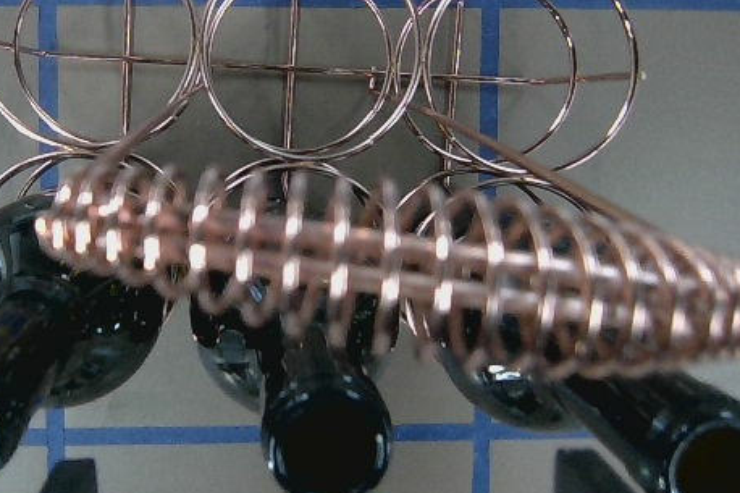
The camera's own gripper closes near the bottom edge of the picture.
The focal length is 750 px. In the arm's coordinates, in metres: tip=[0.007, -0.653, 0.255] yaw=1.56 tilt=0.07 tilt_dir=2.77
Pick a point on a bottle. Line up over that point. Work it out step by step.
Bottle: at (44, 332)
Going straight down, the gripper lands at: (322, 470)
Error right in the picture ≈ -0.064 m
Error up in the picture ≈ 0.026 m
Picture right, in the arm's axes = (cos(yaw), sin(yaw)) = (cos(1.56), sin(1.56)) = (0.011, 1.000)
Picture up, in the arm's axes = (-sin(yaw), cos(yaw)) = (-1.000, 0.011)
Move = error right × picture right + error up × picture up = -0.064 × (0.011, 1.000) + 0.026 × (-1.000, 0.011) = (-0.027, -0.064) m
Target = tip + move = (0.007, -0.653) + (-0.027, -0.064) = (-0.020, -0.717) m
Distance to move = √((-0.027)² + (-0.064)²) = 0.069 m
Lined up to begin with (within 0.02 m)? 0.069 ≥ 0.02, so no
